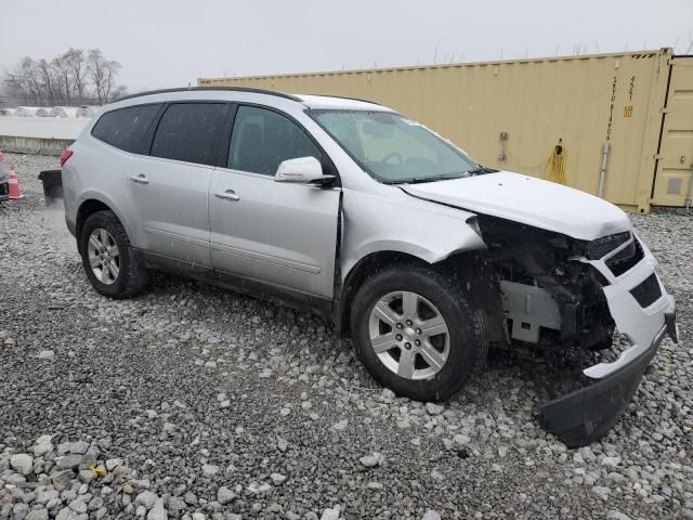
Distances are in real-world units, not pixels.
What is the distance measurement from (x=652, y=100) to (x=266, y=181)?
819cm

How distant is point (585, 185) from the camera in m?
9.83

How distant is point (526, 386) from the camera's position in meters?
3.46

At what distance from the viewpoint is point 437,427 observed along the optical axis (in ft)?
9.80

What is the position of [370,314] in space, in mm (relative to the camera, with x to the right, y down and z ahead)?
(144, 323, 3211)

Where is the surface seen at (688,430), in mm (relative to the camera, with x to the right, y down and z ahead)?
(1909, 953, 3035)

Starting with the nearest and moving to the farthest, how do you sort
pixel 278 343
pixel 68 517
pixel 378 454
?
pixel 68 517 → pixel 378 454 → pixel 278 343

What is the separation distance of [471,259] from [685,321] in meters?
2.65

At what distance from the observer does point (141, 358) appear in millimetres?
3693

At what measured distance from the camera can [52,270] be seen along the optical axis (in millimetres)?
5578

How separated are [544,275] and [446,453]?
108cm

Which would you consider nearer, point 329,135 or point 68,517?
point 68,517

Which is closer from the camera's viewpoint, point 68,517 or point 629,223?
point 68,517

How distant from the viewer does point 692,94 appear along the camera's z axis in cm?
899

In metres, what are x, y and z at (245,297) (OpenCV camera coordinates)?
(-0.90, 0.33, 4.83)

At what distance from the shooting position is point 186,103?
4.26 metres

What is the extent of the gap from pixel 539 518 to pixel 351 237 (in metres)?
1.74

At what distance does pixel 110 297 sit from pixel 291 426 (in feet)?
8.41

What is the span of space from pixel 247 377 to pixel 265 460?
91 cm

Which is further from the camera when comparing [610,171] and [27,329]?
[610,171]

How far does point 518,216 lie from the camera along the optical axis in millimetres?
2861

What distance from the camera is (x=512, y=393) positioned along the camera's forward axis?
3367mm

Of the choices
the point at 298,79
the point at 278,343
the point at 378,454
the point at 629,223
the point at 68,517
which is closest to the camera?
the point at 68,517
